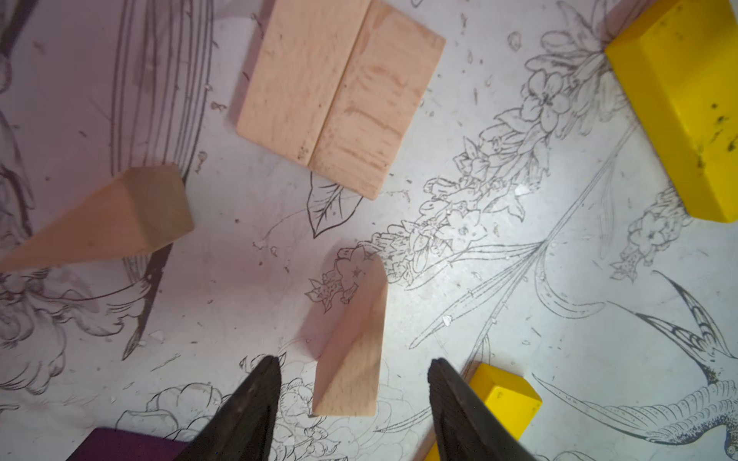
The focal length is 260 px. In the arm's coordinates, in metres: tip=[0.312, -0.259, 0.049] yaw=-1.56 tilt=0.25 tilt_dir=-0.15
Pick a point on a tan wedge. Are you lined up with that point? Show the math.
Tan wedge: pixel (351, 347)
Spot straight below the gripper: (356, 356)
Gap right in the picture ≈ -0.002 m
Gap up in the picture ≈ 0.004 m
Picture right, in the arm's axes = (cos(yaw), sin(yaw)) = (cos(-1.56), sin(-1.56)) = (0.011, -1.000)
Picture up, in the arm's axes = (-sin(yaw), cos(yaw)) = (1.000, 0.011)
Move = gap right · picture right + gap up · picture up = -0.002 · (0.011, -1.000) + 0.004 · (1.000, 0.011) = (0.004, 0.002) m
Target = tip + move = (0.312, -0.259) + (0.004, 0.002) = (0.316, -0.257) m
Distance to move = √(0.004² + 0.002²) = 0.004 m
Lined up (within 0.02 m)? 0.004 < 0.02, so yes
